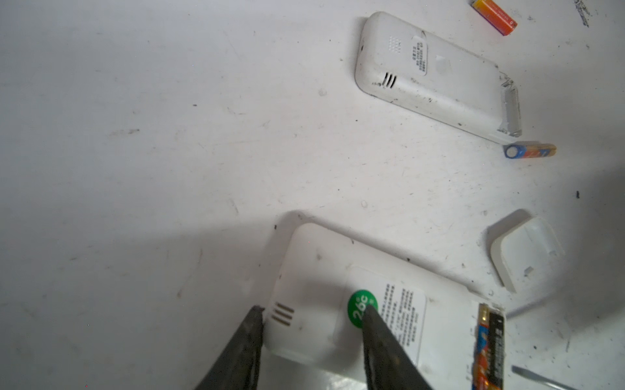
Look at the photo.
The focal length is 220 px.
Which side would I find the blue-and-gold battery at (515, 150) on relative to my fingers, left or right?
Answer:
right
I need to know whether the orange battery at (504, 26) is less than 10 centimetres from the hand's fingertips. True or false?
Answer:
false
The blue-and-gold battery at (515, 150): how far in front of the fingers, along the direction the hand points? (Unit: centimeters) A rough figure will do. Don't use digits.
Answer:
nine centimetres
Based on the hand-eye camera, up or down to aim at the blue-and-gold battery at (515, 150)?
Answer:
up
